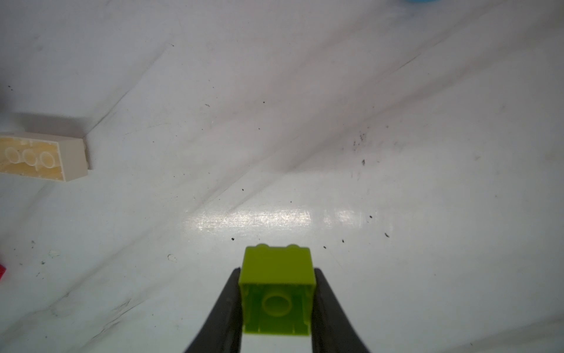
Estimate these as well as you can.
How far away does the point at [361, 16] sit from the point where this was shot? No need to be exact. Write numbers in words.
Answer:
one hundred thirty-two millimetres
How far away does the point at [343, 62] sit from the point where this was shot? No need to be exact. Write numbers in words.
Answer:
one hundred forty millimetres
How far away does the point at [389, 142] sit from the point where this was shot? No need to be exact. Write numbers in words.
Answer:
one hundred fifty millimetres
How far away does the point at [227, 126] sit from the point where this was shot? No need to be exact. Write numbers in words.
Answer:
one hundred fifty-nine millimetres
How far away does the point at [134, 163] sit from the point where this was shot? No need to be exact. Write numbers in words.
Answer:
one hundred seventy-six millimetres
